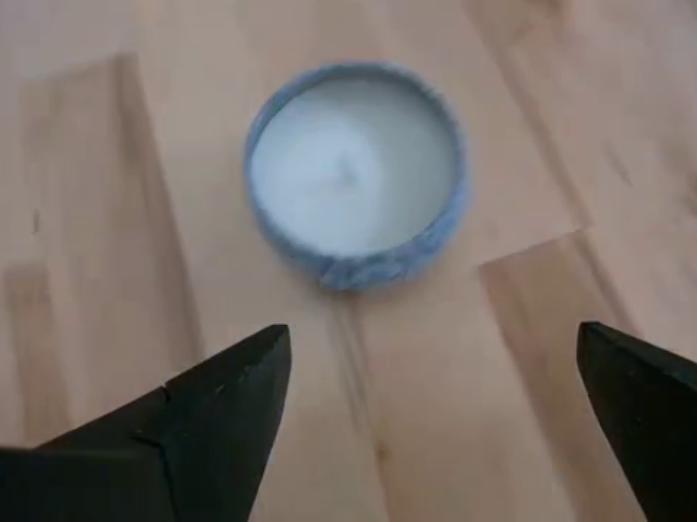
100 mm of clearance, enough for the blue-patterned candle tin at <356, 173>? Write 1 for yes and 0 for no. 1
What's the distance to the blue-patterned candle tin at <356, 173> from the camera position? 13.1 cm
